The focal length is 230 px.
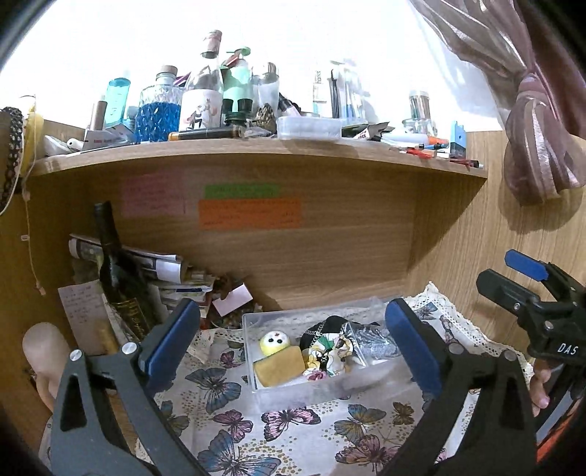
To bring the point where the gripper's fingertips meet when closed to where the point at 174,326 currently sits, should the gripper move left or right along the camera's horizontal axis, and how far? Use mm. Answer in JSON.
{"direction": "left", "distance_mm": 49}

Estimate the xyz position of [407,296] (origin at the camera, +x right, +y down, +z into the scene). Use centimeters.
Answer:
(32.8, 16.9, 57.0)

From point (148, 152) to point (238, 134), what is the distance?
9.4 cm

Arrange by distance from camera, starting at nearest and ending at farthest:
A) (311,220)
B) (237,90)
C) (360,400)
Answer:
(360,400) → (237,90) → (311,220)

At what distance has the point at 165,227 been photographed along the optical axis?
401 millimetres

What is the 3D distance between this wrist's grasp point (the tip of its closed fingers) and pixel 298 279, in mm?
379

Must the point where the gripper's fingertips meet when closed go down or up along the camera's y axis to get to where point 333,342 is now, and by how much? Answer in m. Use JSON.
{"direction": "down", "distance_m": 0.117}

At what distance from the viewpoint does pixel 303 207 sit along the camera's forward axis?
1.517ft

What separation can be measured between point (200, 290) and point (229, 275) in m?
0.117

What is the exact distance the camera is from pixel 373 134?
226 millimetres

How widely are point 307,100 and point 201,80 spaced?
270 millimetres

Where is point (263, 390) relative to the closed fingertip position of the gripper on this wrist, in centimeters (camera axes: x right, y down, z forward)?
(-3.4, 14.6, 8.8)

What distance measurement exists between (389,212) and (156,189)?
0.527 metres

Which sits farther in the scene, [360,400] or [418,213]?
[418,213]

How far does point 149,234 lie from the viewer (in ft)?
1.294

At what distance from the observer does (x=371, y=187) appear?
0.487 meters

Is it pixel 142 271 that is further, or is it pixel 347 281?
pixel 347 281

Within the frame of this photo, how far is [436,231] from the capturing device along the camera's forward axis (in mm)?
462

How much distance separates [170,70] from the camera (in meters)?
0.196

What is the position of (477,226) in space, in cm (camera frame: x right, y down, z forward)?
(37.5, -2.1, 34.2)

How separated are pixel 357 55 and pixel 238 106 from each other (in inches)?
15.10

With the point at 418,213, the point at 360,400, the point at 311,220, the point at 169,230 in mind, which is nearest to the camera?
the point at 360,400

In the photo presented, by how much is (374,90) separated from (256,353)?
614mm

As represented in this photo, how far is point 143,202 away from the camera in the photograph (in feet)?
1.229

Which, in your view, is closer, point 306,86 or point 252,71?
point 252,71

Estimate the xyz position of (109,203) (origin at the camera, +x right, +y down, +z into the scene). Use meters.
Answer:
(-0.237, -0.043, 0.217)

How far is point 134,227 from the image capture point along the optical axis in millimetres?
381
